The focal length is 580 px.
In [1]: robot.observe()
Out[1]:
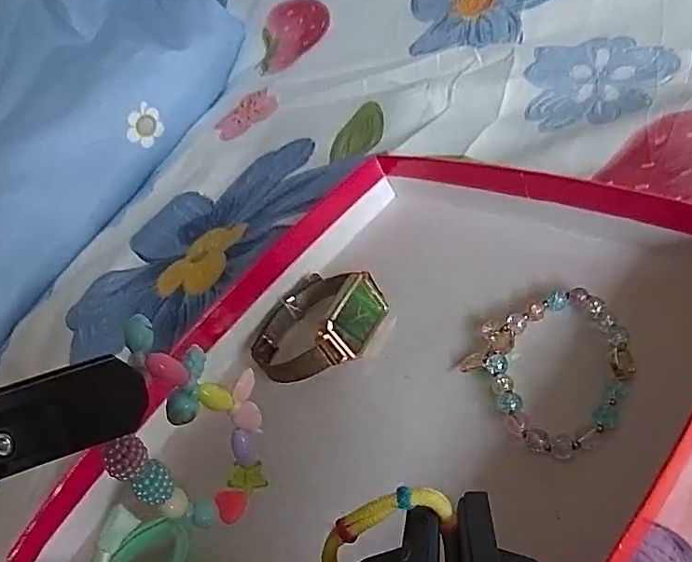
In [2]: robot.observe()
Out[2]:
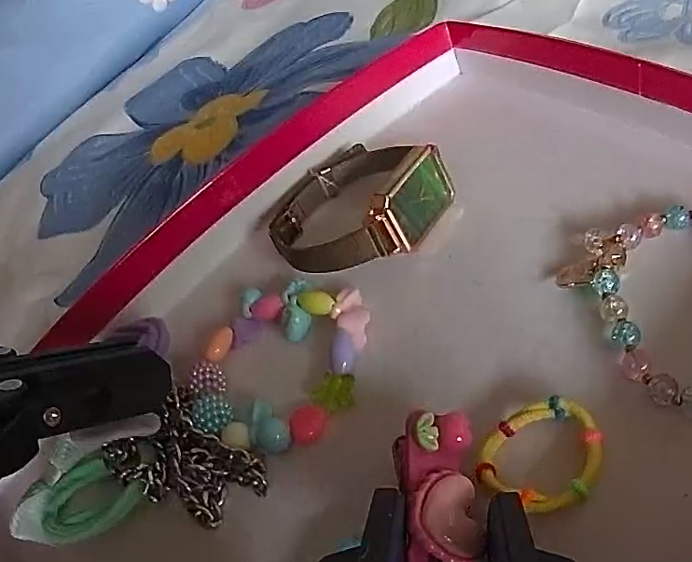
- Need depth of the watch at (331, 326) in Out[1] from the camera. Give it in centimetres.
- 23.5 centimeters.
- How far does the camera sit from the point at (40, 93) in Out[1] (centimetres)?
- 64.4 centimeters.
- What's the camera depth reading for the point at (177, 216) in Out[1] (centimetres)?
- 50.7 centimeters.
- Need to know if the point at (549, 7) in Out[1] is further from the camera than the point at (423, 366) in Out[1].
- Yep.
